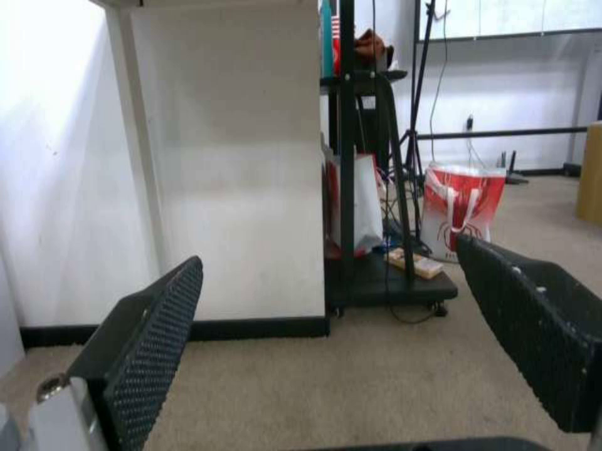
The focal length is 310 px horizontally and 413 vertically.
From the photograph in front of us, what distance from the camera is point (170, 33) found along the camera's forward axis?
751 millimetres

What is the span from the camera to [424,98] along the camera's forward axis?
9.219 ft

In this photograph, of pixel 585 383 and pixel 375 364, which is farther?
pixel 375 364

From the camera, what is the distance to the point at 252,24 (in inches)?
29.34

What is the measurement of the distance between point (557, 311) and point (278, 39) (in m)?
0.785

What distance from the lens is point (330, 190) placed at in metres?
1.126

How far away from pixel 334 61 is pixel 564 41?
9.520 ft

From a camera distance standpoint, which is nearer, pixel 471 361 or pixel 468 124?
pixel 471 361

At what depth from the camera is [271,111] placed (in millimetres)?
791

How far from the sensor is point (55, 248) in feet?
2.931

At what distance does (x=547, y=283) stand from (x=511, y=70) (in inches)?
133.95

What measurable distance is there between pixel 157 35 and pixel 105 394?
0.853 meters

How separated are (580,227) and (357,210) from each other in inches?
57.70

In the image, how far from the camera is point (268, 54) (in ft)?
2.494

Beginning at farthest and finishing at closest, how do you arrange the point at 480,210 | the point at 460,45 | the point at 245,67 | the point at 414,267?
the point at 460,45
the point at 480,210
the point at 414,267
the point at 245,67

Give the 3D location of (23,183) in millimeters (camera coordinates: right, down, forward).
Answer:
(-783, -104, 847)

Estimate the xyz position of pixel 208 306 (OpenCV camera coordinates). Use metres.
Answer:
(-0.282, 0.168, 0.924)

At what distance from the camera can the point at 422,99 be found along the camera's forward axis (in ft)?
9.228

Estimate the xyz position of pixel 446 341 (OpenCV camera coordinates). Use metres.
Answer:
(0.415, 0.235, 0.877)

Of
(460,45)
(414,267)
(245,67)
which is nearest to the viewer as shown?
(245,67)

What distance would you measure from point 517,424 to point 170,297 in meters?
0.782

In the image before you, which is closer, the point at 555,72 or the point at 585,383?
the point at 585,383

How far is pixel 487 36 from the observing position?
7.733 ft
